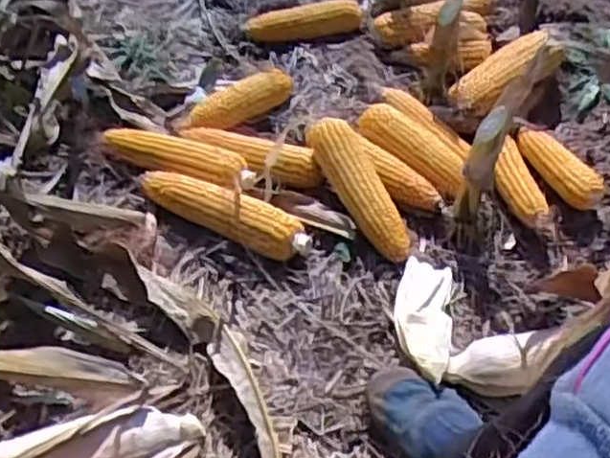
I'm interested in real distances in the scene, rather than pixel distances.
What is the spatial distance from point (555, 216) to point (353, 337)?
0.324 m

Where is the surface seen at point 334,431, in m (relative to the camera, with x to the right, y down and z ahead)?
(0.032, 0.215, 0.787)

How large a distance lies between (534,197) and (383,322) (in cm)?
26.9

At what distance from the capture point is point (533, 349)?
777mm

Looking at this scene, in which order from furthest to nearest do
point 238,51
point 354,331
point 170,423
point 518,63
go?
point 238,51
point 518,63
point 354,331
point 170,423

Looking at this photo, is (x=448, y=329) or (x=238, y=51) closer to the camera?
(x=448, y=329)

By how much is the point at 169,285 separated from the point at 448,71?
1.883ft

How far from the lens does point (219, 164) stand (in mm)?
975

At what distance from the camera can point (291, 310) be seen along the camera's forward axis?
885 mm

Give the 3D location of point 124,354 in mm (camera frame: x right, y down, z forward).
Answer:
(-204, 142, 848)

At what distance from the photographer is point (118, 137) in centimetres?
103.8

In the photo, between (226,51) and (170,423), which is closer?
(170,423)

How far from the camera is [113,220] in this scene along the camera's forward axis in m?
0.931

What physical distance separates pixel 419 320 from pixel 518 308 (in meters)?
0.138

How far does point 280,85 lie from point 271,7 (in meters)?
0.286

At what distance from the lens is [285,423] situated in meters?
0.793

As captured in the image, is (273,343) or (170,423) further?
(273,343)

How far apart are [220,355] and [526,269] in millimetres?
410

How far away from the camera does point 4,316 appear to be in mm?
872

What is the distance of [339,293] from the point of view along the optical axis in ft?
2.938

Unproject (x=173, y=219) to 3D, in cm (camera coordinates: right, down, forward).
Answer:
(-17.2, -1.2, 97.1)

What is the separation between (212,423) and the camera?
0.782 m

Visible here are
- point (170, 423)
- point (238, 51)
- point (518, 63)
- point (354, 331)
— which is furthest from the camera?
point (238, 51)
